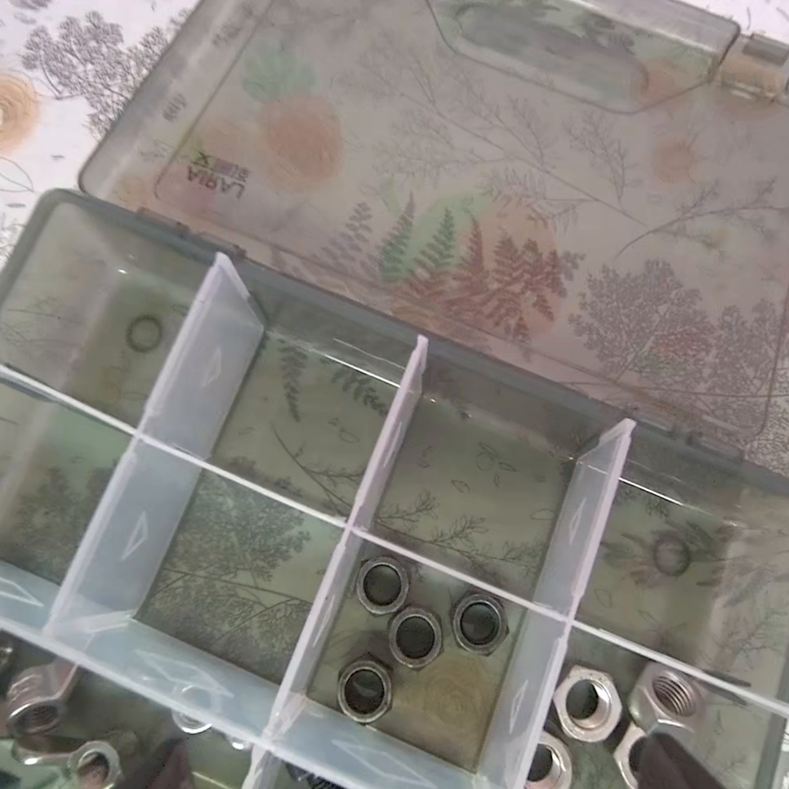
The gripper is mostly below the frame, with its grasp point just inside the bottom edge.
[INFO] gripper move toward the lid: right 6.5cm, up 8.7cm and forward 22.7cm
